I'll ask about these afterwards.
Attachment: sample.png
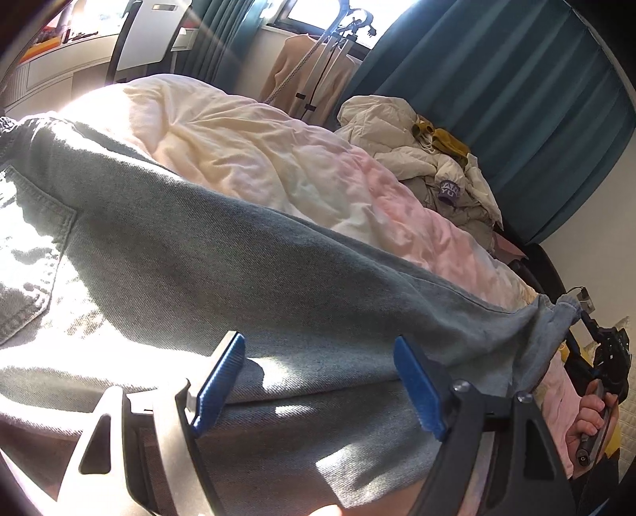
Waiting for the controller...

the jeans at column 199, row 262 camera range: 132mm
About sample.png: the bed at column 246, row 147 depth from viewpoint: 272mm
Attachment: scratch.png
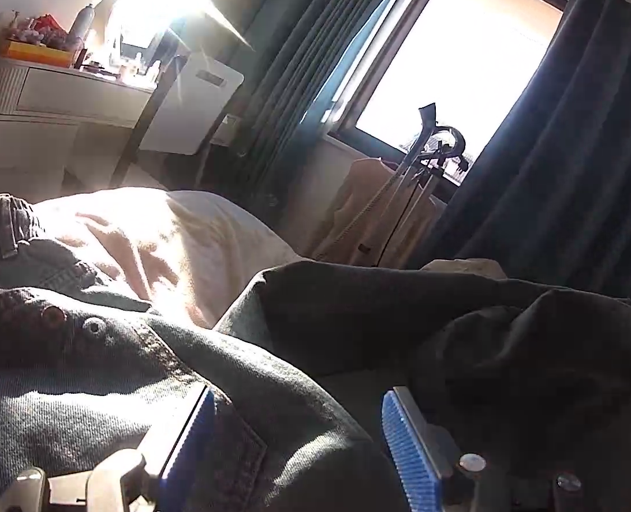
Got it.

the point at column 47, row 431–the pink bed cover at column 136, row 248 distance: 258mm
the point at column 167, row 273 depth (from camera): 323mm
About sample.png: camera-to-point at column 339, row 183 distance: 319mm
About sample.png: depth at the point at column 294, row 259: 148mm
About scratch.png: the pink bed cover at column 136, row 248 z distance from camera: 320mm
